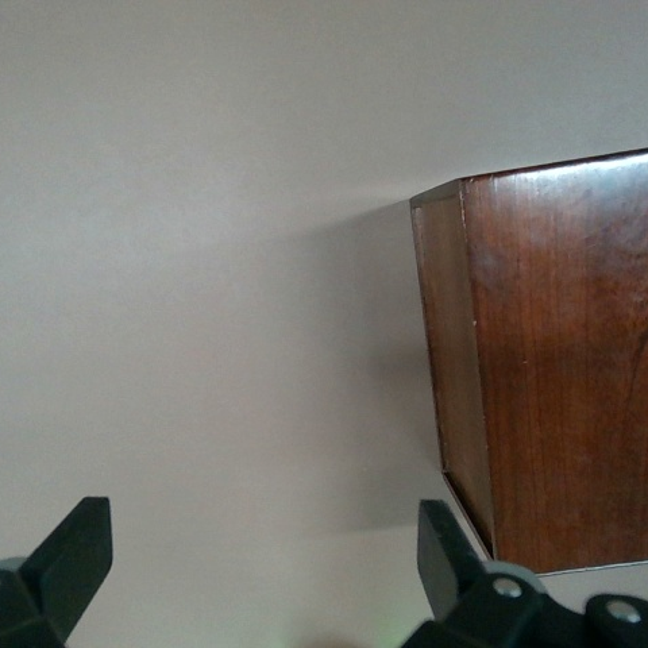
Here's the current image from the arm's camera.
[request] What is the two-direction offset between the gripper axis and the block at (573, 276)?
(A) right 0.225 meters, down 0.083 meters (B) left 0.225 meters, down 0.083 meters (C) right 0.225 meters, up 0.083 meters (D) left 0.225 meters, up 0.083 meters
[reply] (C)
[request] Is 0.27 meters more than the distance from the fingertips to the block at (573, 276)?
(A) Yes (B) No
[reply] (B)
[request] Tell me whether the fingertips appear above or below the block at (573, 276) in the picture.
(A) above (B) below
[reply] (B)
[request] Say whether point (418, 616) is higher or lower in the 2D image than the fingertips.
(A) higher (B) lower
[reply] (B)
